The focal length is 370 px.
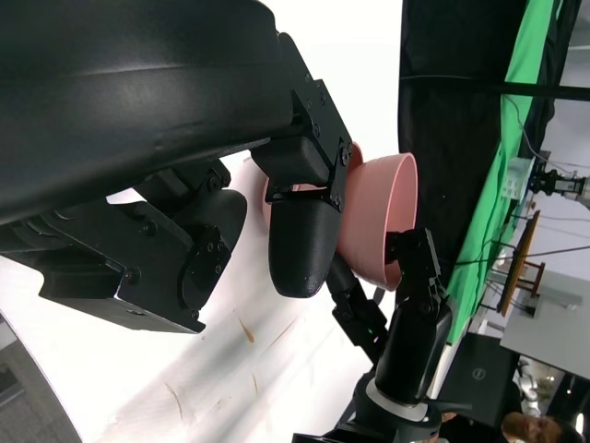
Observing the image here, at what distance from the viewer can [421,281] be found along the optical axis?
0.25m

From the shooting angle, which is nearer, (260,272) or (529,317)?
(260,272)

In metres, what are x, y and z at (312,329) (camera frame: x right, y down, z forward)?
(0.018, 0.153, 0.522)

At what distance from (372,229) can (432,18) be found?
2.460ft

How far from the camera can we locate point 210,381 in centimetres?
36.1

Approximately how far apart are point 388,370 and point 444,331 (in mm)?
50

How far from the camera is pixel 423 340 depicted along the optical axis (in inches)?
9.85

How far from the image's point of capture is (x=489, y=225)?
1.03 metres

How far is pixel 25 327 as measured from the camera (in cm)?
20.8

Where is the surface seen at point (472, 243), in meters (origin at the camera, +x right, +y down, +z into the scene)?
(0.471, 0.059, 0.993)

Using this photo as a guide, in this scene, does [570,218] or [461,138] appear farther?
[570,218]

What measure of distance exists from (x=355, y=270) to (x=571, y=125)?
1855 mm

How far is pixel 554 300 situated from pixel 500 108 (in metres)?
1.11

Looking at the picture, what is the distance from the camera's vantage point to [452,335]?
1.16m

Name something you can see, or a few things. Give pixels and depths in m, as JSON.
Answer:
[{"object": "pink bowl", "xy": [383, 217], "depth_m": 0.266}]

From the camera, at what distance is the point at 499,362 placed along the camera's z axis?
1.48 metres

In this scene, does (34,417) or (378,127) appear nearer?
(378,127)

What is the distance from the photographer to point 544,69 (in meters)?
0.97
